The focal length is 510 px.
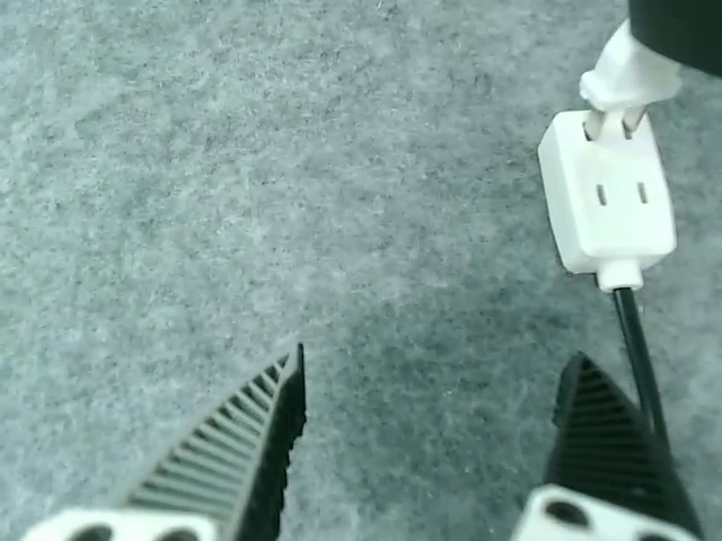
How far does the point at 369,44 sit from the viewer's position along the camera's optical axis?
14.4cm

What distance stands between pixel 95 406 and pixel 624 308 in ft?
0.458

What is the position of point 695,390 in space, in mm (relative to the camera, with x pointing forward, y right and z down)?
(133, 89, 32)

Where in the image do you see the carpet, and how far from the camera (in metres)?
(170, 169), 0.142 metres

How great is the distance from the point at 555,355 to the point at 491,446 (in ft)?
0.095

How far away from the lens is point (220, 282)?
0.139m

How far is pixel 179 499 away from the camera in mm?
77

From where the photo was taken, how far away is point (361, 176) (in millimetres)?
141

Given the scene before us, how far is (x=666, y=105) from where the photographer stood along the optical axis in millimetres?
141

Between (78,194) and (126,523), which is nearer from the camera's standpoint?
(126,523)

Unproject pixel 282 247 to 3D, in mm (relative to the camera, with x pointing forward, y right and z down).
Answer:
(139, -19, -5)

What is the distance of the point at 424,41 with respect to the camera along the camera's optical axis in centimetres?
14.4

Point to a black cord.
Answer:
[634, 339]

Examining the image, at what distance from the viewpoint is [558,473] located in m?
0.080

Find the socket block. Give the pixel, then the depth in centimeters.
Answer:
(608,197), 12.9 centimeters

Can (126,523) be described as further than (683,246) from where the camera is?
No

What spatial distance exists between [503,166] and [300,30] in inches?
2.70

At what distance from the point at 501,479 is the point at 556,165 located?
0.081 meters

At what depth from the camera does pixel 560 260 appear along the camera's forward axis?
5.41 inches

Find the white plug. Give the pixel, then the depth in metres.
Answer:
(619, 79), 0.117 metres
